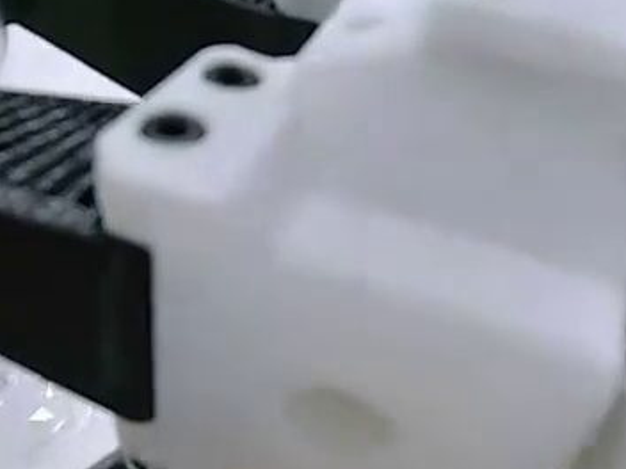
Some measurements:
Input: In terms of distance from the camera, by what margin does the point at (98, 13) exceed the point at (120, 395), in mm?
Output: 41
Input: How far into the scene is the point at (601, 398), counting from the camera, in mm?
Output: 77
Input: camera to the point at (443, 439) distance pls
[mm]
Output: 84
Input: Tell me how far into the scene the point at (331, 180) sits, measured from the camera. [mm]
Output: 84
Input: Does the gap between the lens and the point at (344, 434) exceed 47 mm? Reply YES or NO.
Output: YES.
